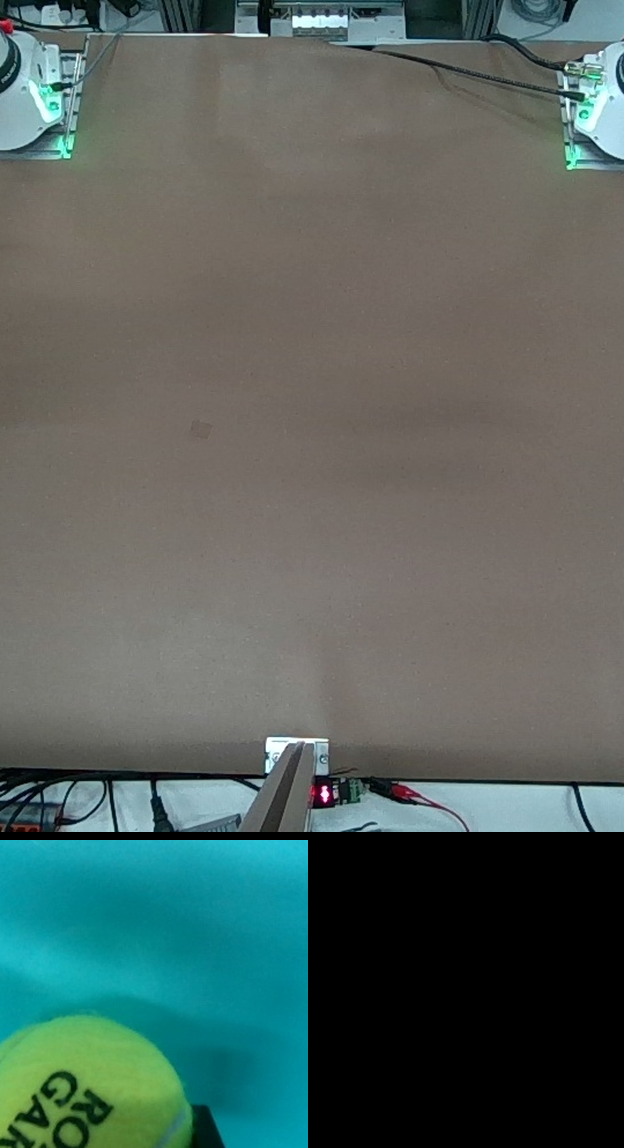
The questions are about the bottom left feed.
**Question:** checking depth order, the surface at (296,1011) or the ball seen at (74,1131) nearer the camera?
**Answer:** The ball seen at (74,1131), by the look of it.

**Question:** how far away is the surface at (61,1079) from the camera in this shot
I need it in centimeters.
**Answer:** The surface at (61,1079) sits about 12.4 centimeters away.

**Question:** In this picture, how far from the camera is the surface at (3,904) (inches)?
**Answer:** Approximately 6.5 inches.

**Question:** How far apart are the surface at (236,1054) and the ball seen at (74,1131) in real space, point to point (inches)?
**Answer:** That's roughly 3.7 inches.

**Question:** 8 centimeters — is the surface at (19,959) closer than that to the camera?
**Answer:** No.

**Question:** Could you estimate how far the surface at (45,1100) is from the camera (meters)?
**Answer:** The camera is 0.122 meters from the surface at (45,1100).

